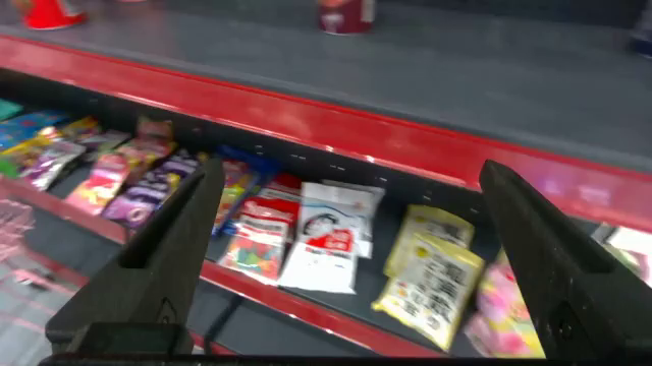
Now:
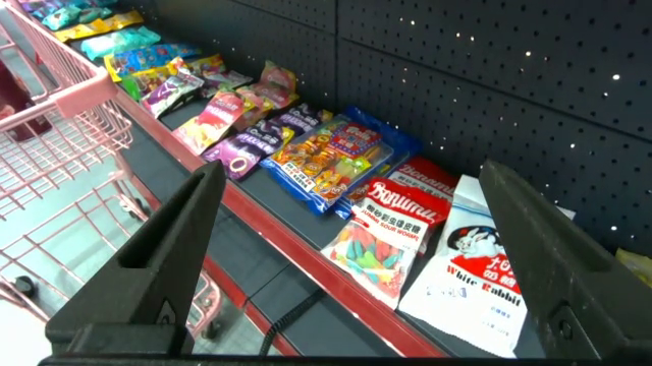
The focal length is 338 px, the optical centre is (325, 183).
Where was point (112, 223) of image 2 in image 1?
[13, 300]
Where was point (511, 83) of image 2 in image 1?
hidden
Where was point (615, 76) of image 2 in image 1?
hidden
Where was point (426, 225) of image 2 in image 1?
[285, 223]
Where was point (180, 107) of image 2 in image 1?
[66, 175]
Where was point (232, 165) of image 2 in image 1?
[132, 215]
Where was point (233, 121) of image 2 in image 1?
[124, 178]
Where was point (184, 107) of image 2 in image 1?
[70, 174]
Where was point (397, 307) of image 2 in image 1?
[279, 284]
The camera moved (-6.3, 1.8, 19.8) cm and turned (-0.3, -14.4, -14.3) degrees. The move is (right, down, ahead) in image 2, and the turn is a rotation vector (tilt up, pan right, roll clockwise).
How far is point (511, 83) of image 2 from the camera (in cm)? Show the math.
In image 1: hidden, so can't triangulate
Estimated depth: about 45.7 cm
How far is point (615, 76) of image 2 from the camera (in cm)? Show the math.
In image 1: hidden, so can't triangulate
Estimated depth: about 38.0 cm
